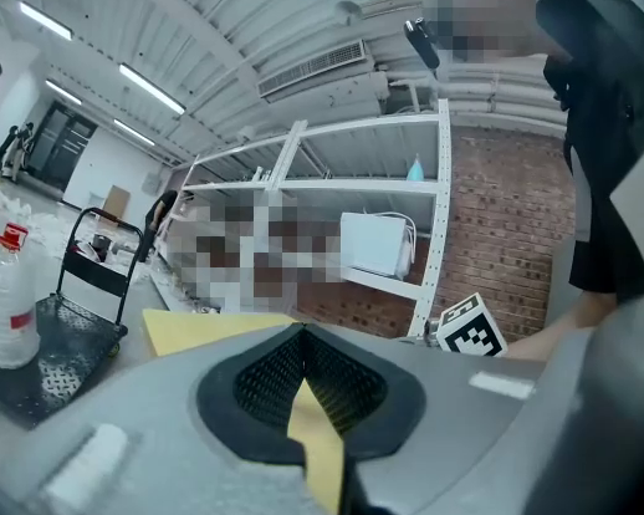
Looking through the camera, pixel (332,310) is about 144.2 centimetres away.
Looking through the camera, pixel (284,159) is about 113.4 centimetres away.
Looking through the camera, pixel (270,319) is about 75.6 centimetres away.
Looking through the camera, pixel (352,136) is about 103.5 centimetres away.
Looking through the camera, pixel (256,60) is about 126.9 centimetres away.
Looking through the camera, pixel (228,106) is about 205.4 centimetres away.
